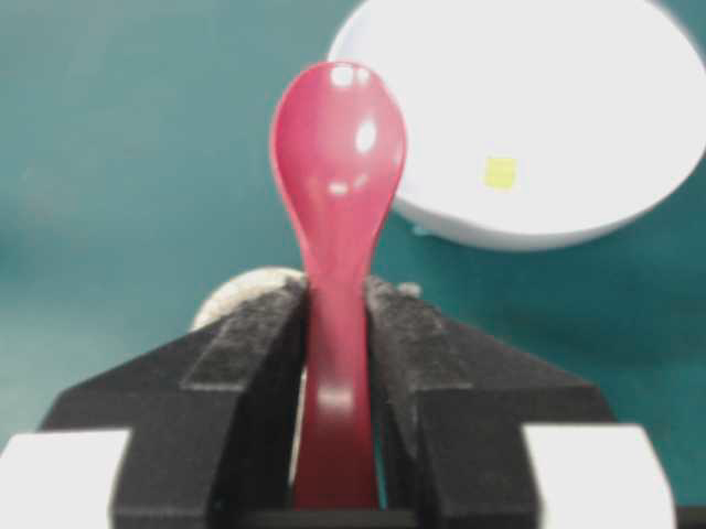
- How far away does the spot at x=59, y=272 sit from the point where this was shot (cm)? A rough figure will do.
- 32 cm.
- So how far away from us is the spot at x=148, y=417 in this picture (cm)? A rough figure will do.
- 8 cm.
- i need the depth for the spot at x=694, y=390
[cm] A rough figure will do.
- 28 cm.
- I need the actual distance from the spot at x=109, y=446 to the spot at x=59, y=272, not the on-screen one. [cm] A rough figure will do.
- 27 cm.
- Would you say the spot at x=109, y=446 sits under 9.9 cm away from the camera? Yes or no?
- Yes.
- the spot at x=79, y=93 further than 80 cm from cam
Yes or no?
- No.
